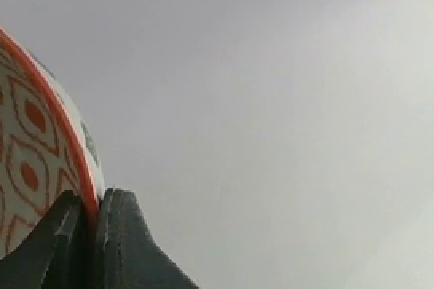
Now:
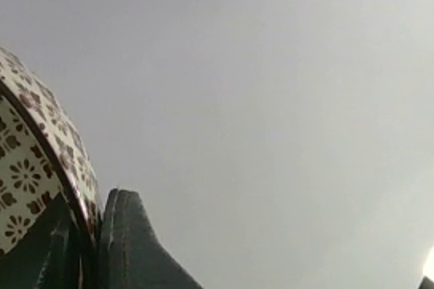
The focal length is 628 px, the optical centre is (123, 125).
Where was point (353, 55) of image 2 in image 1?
[353, 99]
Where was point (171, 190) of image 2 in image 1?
[189, 221]
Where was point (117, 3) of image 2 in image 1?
[144, 47]
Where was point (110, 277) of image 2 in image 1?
on the gripper
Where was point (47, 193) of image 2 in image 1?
moved
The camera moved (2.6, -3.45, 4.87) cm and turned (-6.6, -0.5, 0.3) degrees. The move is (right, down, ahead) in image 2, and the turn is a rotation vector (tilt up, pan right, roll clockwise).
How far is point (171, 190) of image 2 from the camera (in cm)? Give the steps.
In image 1: (189, 221)
Lens distortion: small
Corrected for the turn = (189, 221) rotated by (6.6, 0.5, -0.3) degrees = (194, 148)
Parallax in y = 148 − 190 = -42 px
Pixels from centre = 148 − 125 = 23 px
Depth = (focal length × move down − pixels from centre × move ahead) / parallax = (628 × (-3.45) − 23 × 4.87) / (-42) = (-2166.6 − 112.01) / (-42) = -2278.61 / (-42) = 54.3 cm
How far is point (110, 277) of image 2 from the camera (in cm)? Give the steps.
In image 1: it moves with the camera, so can't triangulate
Depth by eye ≈ 9.2 cm
